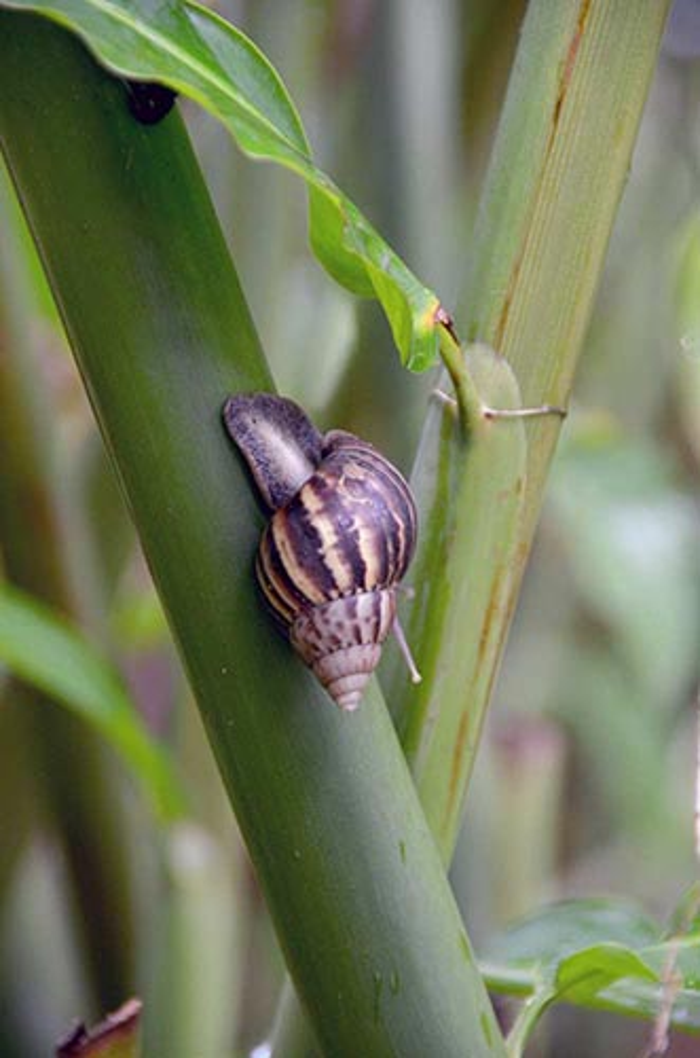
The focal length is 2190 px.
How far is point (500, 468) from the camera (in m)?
0.476
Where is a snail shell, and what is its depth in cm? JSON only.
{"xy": [326, 538], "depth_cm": 48.1}
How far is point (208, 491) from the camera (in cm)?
42.7
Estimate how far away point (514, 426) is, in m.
0.475
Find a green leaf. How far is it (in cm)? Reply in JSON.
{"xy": [574, 932], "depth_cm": 55.4}
